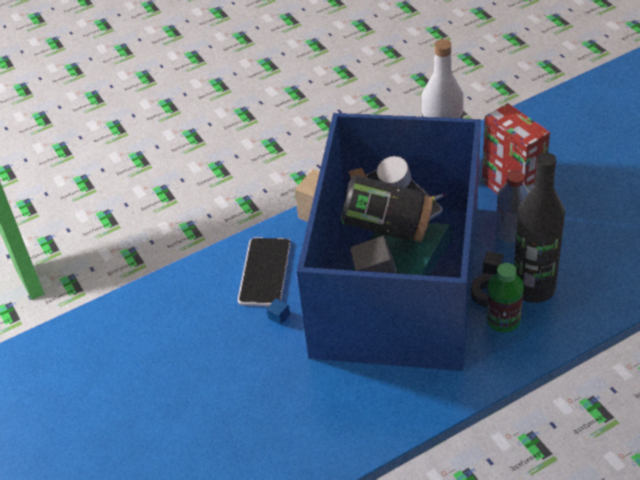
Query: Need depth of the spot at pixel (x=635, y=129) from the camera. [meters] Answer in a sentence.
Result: The range from the camera to the spot at pixel (x=635, y=129) is 2.18m.
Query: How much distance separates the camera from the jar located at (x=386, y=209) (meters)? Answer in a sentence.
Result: The z-distance from the camera to the jar located at (x=386, y=209) is 1.80m.
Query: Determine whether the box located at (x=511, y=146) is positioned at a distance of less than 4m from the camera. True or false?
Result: True.
